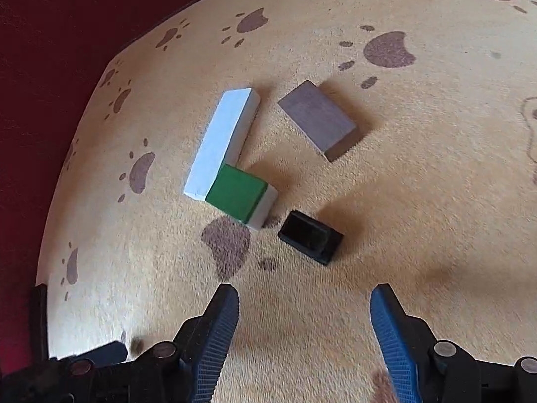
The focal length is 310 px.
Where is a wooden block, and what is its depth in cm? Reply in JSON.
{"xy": [322, 121], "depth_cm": 18.2}
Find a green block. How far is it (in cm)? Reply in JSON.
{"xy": [237, 192], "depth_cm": 18.4}
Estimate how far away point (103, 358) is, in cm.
17.7
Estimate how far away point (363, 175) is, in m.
0.18
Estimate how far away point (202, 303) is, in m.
0.19
